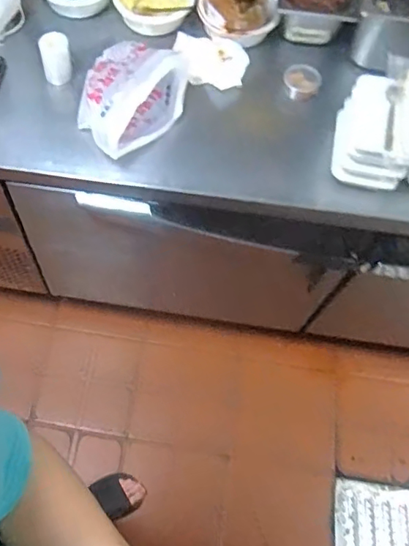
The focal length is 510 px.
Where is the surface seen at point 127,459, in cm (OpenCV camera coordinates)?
(-22.7, 53.9, 146.6)

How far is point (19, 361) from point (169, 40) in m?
1.028

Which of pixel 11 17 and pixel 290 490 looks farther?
pixel 290 490

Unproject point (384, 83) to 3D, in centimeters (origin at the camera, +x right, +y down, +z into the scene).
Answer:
(30.4, -32.7, 93.8)

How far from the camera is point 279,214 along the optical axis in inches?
38.54

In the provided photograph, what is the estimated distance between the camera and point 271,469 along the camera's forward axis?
4.873 feet

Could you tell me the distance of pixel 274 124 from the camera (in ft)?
3.550

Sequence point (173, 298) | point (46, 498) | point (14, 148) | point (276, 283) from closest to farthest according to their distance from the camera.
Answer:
point (46, 498), point (14, 148), point (276, 283), point (173, 298)

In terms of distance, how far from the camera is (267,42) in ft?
3.780

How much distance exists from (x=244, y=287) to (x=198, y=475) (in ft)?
2.028

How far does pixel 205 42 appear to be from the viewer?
1090mm

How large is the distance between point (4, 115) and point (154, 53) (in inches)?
12.80

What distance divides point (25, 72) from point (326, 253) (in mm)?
706

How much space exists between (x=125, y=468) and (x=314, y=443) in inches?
21.79

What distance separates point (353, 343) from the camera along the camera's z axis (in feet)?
5.364

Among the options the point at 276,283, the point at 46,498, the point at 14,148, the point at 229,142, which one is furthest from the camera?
the point at 276,283

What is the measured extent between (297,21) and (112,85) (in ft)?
1.437

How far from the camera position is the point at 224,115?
107.0 centimetres

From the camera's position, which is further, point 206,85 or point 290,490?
point 290,490

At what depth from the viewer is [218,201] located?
3.170 feet

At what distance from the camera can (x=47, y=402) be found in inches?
59.50

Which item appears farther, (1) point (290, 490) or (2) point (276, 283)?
(1) point (290, 490)

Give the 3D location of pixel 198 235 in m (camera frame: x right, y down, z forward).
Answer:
(-0.016, -0.075, 1.038)
